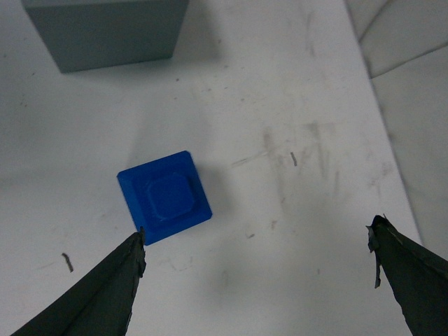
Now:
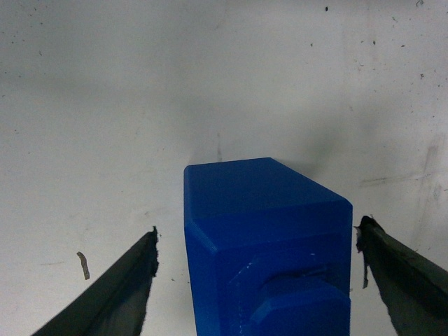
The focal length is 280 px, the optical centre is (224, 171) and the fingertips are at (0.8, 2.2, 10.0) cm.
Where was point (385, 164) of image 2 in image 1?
[242, 151]
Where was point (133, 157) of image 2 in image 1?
[87, 182]
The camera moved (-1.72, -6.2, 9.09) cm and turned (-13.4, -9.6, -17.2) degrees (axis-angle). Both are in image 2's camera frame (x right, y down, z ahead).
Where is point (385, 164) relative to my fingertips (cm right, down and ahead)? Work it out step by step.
Same point in image 1: (242, 151)
Lens distortion: small
Without the rotation = (242, 151) rotated by (13.4, 9.6, 17.2) degrees = (307, 96)
Shift in x = 307 - 385 = -78 px
Pixels from centre = 307 - 224 = 83 px
Depth = (focal length × move right - pixels from centre × move ahead) / shift = (280 × (-1.72) - 83 × 9.09) / (-78) = (-481.6 - 754.47) / (-78) = -1236.07 / (-78) = 15.8 cm
Right of the camera = (x - centre x) × depth / focal length = (385 - 224) × 15.8 / 280 = 9.1 cm
Down from the camera = (y - centre y) × depth / focal length = (164 - 171) × 15.8 / 280 = -0.4 cm
From the fingertips = (right, down, depth) - fingertips = (9.1, -0.4, 15.8) - (0.8, 2.2, 10.0) = (8.3, -2.6, 5.8) cm
If I closed now, would that point be between the fingertips? no
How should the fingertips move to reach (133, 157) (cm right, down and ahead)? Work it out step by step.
Same point in image 1: (87, 182)
Lens distortion: small
Without the rotation = (87, 182) rotated by (13.4, 9.6, 17.2) degrees = (150, 85)
Shift in y = 85 - 157 = -72 px
Pixels from centre = 85 - 171 = -86 px
Depth = (focal length × move down - pixels from centre × move ahead) / shift = (280 × (-6.2) - (-86) × 9.09) / (-72) = (-1736 - (-781.74)) / (-72) = -954.26 / (-72) = 13.3 cm
Right of the camera = (x - centre x) × depth / focal length = (133 - 224) × 13.3 / 280 = -4.3 cm
Down from the camera = (y - centre y) × depth / focal length = (157 - 171) × 13.3 / 280 = -0.7 cm
From the fingertips = (right, down, depth) - fingertips = (-4.3, -0.7, 13.3) - (0.8, 2.2, 10.0) = (-5.1, -2.9, 3.3) cm
If I closed now, would that point be between the fingertips? no
